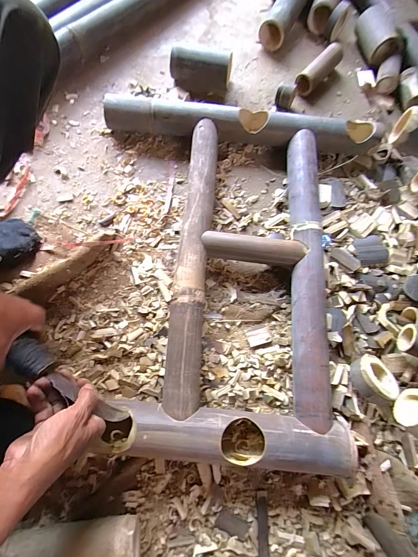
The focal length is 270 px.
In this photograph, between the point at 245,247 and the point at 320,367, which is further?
the point at 245,247

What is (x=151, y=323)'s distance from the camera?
0.514m

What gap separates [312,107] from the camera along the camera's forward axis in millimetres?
672

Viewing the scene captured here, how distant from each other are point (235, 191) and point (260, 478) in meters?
0.551

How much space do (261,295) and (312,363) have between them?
0.152 meters

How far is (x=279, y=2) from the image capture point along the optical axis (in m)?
0.689

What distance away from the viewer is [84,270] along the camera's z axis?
1.737 feet

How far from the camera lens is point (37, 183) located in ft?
1.934

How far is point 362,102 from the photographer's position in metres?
0.685

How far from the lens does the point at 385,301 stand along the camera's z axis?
534 mm

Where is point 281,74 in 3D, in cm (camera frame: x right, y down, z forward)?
(19.2, -54.0, 71.4)

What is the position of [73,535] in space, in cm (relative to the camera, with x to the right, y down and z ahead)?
(-19.1, 36.3, 38.1)

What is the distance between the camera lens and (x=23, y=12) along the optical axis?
0.305 metres

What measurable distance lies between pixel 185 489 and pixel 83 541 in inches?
5.93

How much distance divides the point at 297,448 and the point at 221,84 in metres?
0.780

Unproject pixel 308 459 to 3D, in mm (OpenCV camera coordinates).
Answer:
(144, 263, 392)

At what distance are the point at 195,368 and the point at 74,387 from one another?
17.6 cm

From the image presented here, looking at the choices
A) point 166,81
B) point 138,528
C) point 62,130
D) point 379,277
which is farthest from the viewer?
point 166,81

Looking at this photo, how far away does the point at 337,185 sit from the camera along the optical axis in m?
0.614

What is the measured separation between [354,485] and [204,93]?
34.62 inches

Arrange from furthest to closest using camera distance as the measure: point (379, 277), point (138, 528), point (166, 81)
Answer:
point (166, 81) > point (379, 277) > point (138, 528)

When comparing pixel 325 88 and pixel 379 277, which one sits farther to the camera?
pixel 325 88

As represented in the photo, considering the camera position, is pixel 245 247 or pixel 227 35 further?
pixel 227 35
